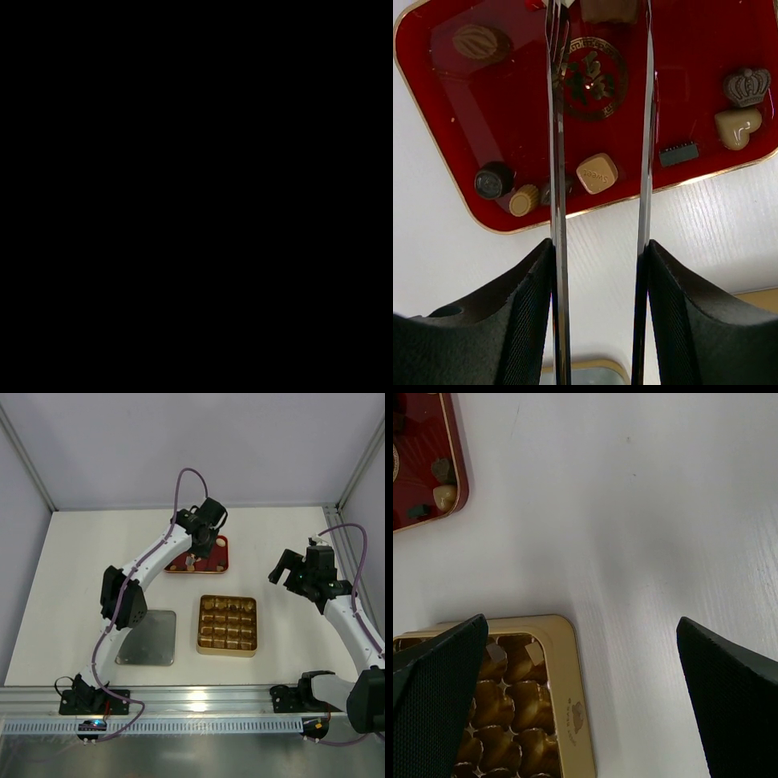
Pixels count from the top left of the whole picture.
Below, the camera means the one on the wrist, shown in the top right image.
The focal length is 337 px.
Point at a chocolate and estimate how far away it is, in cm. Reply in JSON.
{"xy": [597, 172], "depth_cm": 23.9}
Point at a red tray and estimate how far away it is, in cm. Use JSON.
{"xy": [700, 43], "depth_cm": 21.1}
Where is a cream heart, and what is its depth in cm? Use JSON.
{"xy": [737, 126], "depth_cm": 21.4}
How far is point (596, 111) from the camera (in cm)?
23.6
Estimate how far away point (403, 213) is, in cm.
29.4
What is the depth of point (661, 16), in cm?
20.9
